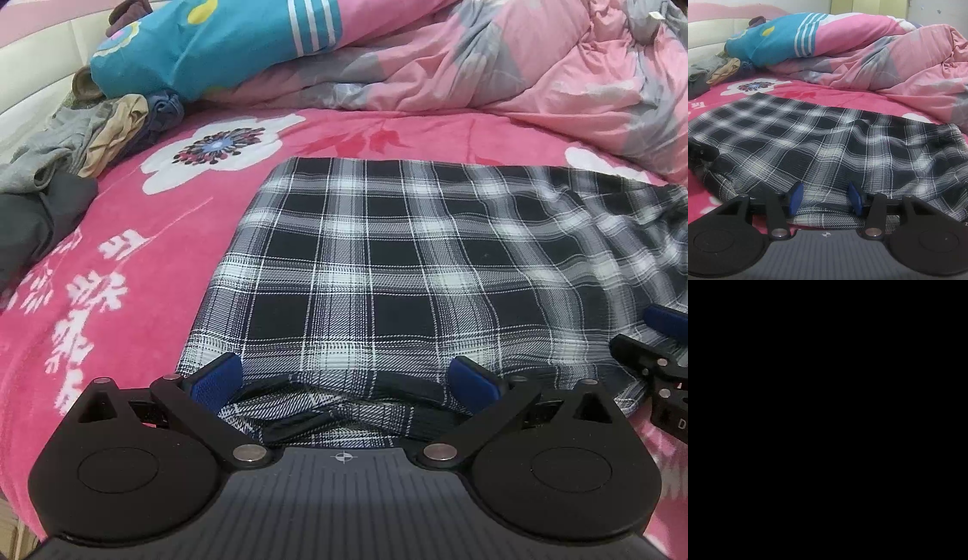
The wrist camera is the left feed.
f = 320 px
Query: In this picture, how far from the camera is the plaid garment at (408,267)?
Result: ~19.3 cm
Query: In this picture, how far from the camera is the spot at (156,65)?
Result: ~37.1 cm
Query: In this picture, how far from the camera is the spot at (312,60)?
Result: ~43.7 cm
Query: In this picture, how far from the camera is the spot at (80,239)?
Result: ~26.9 cm
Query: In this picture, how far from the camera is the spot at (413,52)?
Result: ~40.5 cm
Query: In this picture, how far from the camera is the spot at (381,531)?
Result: ~3.8 cm
